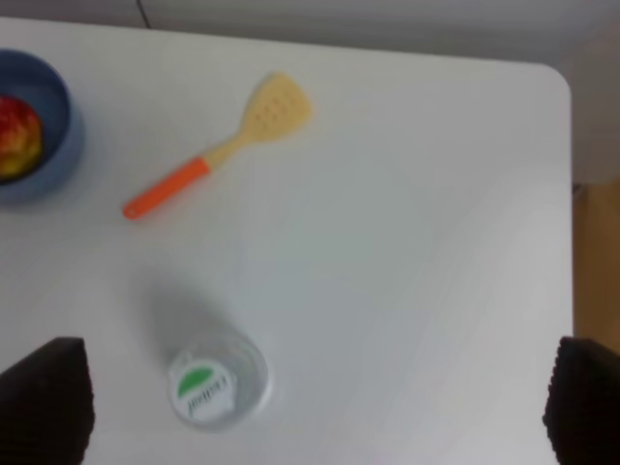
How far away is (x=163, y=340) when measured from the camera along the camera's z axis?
46.7 centimetres

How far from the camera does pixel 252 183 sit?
49.8 centimetres

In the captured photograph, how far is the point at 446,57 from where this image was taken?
0.533 meters

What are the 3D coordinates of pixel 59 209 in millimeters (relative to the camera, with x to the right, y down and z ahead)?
(-204, -22, 483)

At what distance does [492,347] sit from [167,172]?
0.306 metres

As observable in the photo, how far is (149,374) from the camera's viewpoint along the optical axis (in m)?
0.461

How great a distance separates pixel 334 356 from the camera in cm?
47.2

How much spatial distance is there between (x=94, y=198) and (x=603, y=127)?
615mm

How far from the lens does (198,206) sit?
491mm

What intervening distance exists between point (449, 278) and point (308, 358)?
13.5cm

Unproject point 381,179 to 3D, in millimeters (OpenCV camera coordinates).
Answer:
(63, -49, 505)

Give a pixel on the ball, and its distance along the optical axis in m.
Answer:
(19,136), 0.452 m

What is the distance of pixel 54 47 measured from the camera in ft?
1.682

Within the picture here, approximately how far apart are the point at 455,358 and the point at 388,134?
0.199 metres

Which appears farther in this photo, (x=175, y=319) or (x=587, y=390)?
(x=175, y=319)

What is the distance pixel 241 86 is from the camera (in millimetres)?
515

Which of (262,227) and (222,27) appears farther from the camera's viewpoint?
(222,27)
